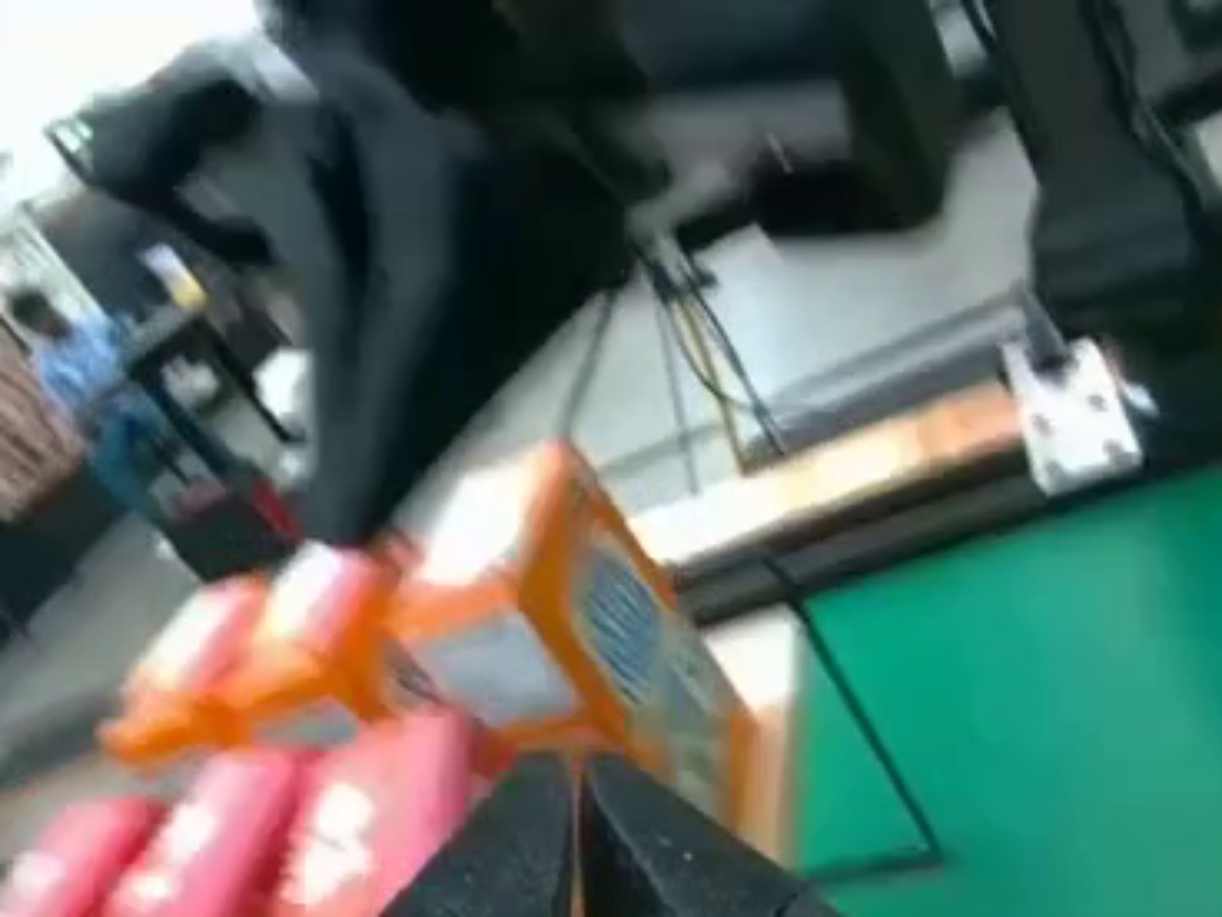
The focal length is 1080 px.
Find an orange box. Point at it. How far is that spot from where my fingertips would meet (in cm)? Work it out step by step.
Where the fingertips would meet: at (574, 796), depth ≈ 11.0 cm
Orange box: at (174, 725), depth ≈ 34.3 cm
Forward = object depth - fingertip depth = 34.3 - 11.0 = 23.3 cm
Right of the fingertips ≈ -10.6 cm
Down from the fingertips ≈ 1.8 cm
Total distance = sqrt(forward^2 + right^2 + down^2) = sqrt(23.3^2 + (-10.6)^2 + 1.8^2) = 25.7 cm
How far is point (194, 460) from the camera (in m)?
4.61
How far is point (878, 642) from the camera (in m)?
0.60
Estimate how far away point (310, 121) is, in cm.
20.8
